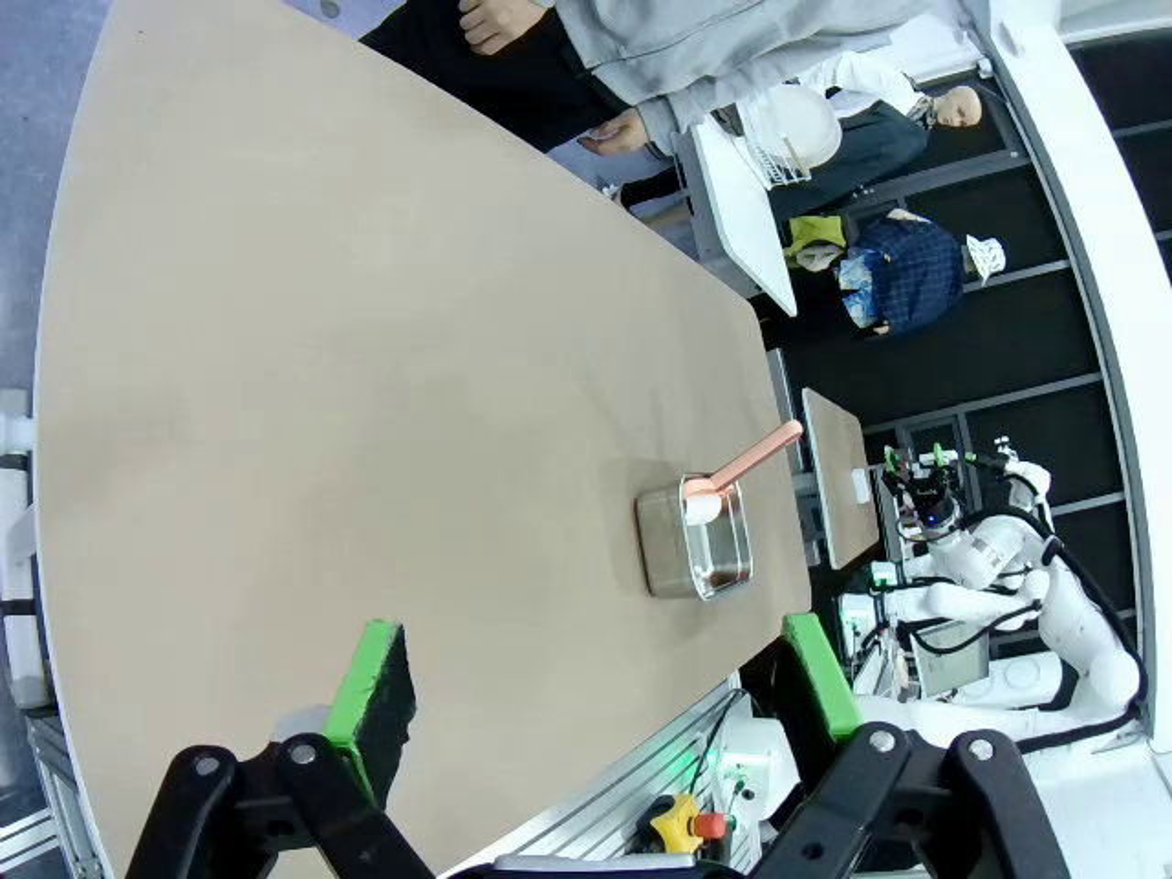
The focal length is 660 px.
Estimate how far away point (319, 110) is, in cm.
39.2
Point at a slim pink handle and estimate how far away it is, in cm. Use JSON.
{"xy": [788, 434], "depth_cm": 63.9}
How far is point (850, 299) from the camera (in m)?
3.02
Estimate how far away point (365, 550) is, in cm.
36.7
